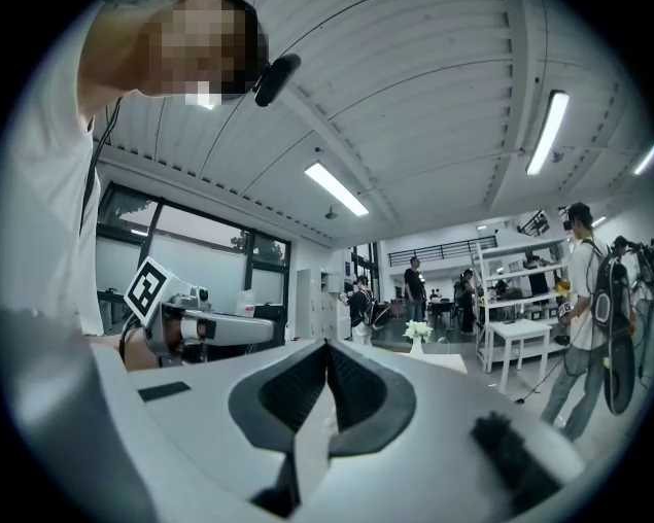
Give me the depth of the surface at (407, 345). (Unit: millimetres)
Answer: Its depth is about 2694 mm.
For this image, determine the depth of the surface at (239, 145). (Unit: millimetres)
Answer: 1428 mm.
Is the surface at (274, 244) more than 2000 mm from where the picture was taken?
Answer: Yes
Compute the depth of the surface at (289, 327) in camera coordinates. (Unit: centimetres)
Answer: I'd estimate 303.0 cm.
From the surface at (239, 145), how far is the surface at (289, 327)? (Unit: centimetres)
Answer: Just about 316.4 cm.
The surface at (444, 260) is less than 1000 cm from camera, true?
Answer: Yes
